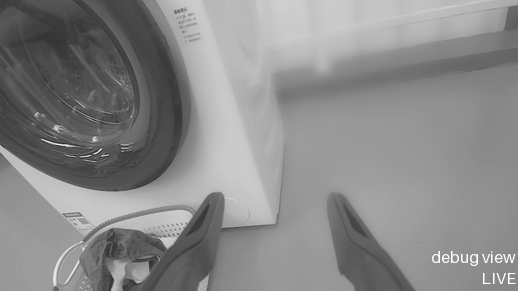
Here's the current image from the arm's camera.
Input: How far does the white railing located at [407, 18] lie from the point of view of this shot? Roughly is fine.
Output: 39 inches
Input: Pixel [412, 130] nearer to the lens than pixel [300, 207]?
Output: no
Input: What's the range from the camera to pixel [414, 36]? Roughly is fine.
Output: 44 inches
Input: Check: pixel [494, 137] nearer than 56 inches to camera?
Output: yes
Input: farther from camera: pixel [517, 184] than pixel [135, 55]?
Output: yes
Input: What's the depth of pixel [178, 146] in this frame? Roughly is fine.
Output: 18 inches
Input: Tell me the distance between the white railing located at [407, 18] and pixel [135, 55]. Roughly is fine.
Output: 41 inches
